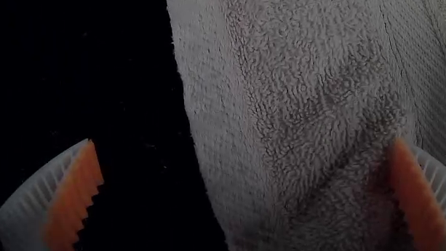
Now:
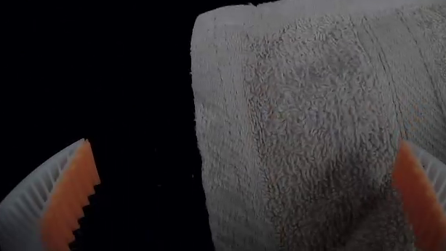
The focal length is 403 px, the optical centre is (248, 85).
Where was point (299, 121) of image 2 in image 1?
[281, 32]
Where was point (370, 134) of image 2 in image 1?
[358, 46]
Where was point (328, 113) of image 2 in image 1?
[312, 22]
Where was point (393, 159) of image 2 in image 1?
[386, 70]
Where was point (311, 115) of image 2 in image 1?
[294, 25]
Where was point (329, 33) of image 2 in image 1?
out of view
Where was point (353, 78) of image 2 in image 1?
out of view
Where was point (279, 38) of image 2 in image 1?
out of view
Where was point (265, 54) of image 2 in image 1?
out of view
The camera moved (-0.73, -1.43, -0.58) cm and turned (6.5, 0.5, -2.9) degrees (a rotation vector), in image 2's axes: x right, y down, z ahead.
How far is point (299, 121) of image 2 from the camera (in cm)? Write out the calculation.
Match in image 1: (281, 32)
Lens distortion: small
Corrected for the turn = (281, 32) rotated by (-6.5, -0.5, 2.9) degrees = (279, 80)
Disparity in y = 80 - 121 = -41 px
Pixels from centre = 80 - 85 = -5 px
Depth = (focal length * move down - pixels from centre * move ahead) / disparity = (403 * (-1.43) - (-5) * (-0.58)) / (-41) = (-576.29 - 2.9) / (-41) = -579.19 / (-41) = 14.1 cm
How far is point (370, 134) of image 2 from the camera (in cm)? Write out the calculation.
Match in image 1: (358, 46)
Lens distortion: too large to triangulate
Estimated depth: about 13.2 cm
